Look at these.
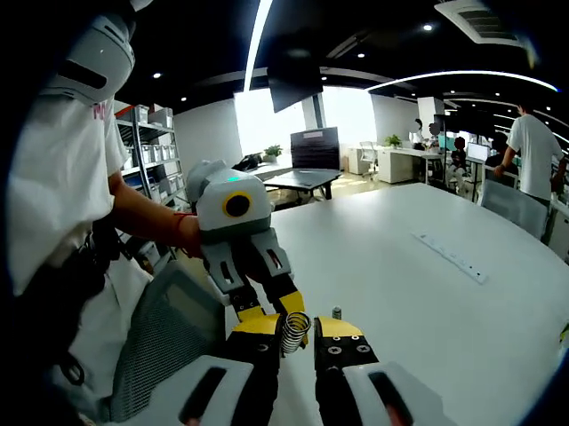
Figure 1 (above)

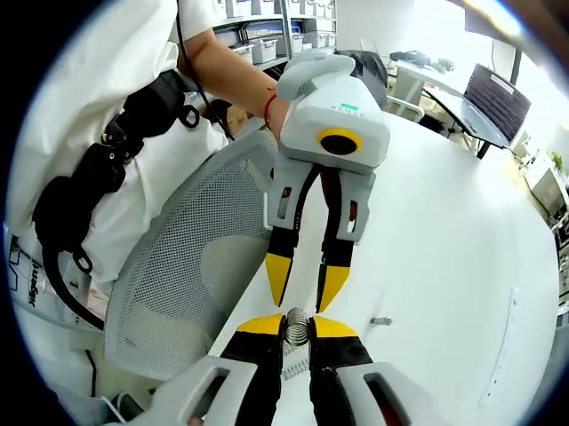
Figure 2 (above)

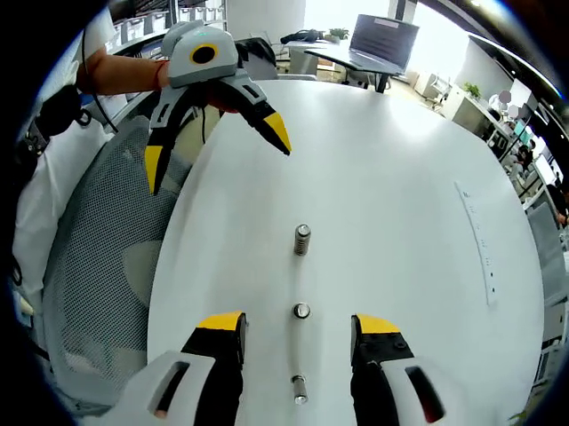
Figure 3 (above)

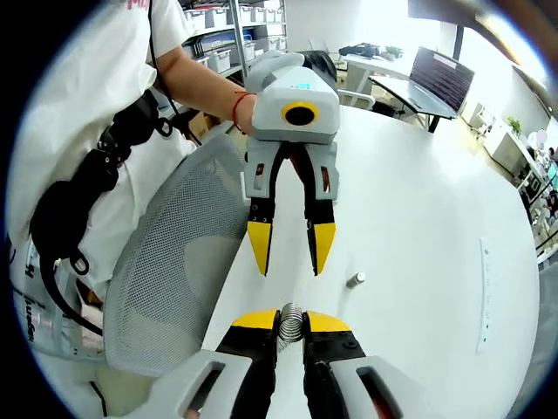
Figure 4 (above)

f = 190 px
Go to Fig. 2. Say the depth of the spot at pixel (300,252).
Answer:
0.30 meters
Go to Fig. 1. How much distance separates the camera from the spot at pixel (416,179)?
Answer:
3.71 meters
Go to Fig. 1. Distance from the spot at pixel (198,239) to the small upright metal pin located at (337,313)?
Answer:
0.23 meters
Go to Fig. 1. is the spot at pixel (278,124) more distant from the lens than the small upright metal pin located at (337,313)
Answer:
Yes
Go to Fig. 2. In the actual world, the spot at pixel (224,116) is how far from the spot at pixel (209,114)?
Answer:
0.13 meters
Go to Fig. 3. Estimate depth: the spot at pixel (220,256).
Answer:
0.22 meters
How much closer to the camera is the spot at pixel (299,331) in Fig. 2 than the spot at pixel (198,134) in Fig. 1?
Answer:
3.32 meters
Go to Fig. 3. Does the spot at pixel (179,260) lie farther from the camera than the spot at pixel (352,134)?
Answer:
No
